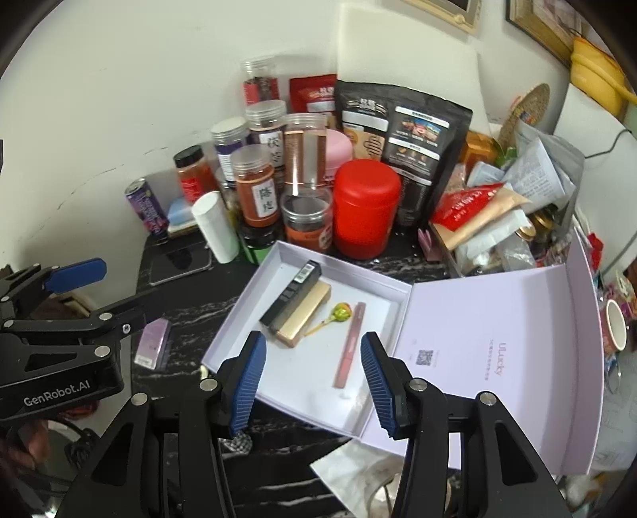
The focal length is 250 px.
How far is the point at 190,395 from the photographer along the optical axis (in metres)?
0.07

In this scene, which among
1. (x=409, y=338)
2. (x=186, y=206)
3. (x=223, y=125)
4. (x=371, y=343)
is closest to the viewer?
(x=371, y=343)

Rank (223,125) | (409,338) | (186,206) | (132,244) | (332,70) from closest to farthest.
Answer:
(409,338) → (223,125) → (332,70) → (186,206) → (132,244)

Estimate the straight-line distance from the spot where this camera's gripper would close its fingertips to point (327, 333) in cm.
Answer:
23.0

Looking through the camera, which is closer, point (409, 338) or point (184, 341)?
point (409, 338)

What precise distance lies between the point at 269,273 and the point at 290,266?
4.4cm

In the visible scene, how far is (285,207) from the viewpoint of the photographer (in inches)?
13.90

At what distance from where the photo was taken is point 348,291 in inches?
15.35

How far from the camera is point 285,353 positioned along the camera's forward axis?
338 mm

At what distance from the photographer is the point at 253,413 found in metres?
0.29

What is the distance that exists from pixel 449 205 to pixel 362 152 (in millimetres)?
177

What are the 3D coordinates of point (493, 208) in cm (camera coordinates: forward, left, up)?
(30.7, -28.8, 10.2)

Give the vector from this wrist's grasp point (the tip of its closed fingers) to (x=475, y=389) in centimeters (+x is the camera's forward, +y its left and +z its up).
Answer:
(4.7, -15.3, -7.5)

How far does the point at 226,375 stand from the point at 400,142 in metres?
0.39

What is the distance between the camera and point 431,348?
0.24 m

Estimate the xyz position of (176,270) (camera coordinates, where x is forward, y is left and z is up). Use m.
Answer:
(0.427, 0.269, 0.003)

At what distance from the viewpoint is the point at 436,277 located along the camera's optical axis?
0.40 m

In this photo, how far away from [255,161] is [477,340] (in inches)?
13.37

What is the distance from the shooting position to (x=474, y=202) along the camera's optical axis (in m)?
0.32

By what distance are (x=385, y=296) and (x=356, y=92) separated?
340mm

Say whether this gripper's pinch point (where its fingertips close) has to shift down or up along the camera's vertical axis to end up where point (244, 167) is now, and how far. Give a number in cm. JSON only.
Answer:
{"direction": "up", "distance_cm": 17.4}

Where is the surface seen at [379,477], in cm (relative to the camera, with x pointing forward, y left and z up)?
(22.9, -8.7, -27.0)

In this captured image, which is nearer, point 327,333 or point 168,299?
point 327,333

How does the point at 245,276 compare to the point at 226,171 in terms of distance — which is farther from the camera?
the point at 245,276

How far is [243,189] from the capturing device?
31.4 centimetres

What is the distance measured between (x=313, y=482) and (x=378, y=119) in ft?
1.77

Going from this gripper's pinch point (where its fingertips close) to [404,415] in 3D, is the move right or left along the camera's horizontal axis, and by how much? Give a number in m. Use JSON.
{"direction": "right", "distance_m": 0.028}
